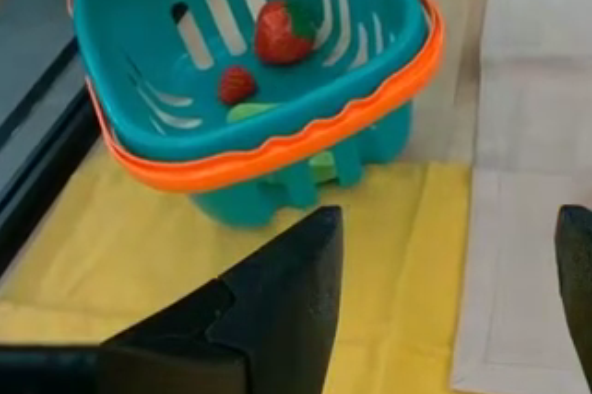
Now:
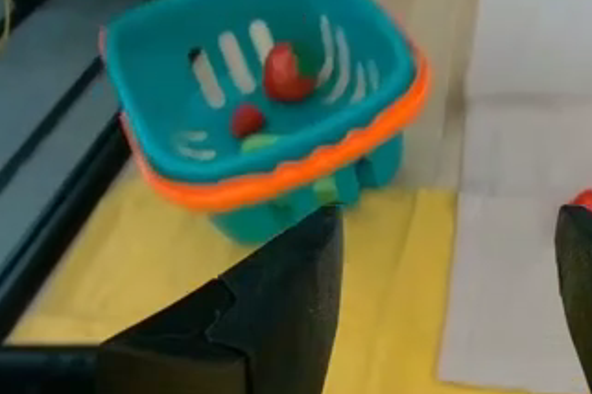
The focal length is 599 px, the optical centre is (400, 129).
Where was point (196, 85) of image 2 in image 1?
[181, 45]
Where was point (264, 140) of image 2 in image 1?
[253, 109]
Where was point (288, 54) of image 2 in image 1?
[282, 11]
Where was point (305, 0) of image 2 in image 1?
out of view
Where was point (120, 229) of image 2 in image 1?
[95, 205]
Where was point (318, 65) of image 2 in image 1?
[316, 23]
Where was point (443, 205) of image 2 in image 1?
[456, 183]
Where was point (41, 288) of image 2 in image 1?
[5, 271]
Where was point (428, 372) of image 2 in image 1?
[441, 379]
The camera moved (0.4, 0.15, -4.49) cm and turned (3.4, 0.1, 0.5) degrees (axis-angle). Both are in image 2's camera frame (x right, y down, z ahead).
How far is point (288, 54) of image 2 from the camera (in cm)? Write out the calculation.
Match in image 1: (282, 11)
Lens distortion: small
With the camera's turn undone = (282, 11) rotated by (-3.4, -0.1, -0.5) degrees = (281, 49)
Disparity in x = 281 − 288 = -7 px, too small to triangulate
Estimated depth ≈ 45.4 cm
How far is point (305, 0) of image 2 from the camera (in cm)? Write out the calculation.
Match in image 1: out of view, so can't triangulate
Estimated depth ≈ 45.6 cm
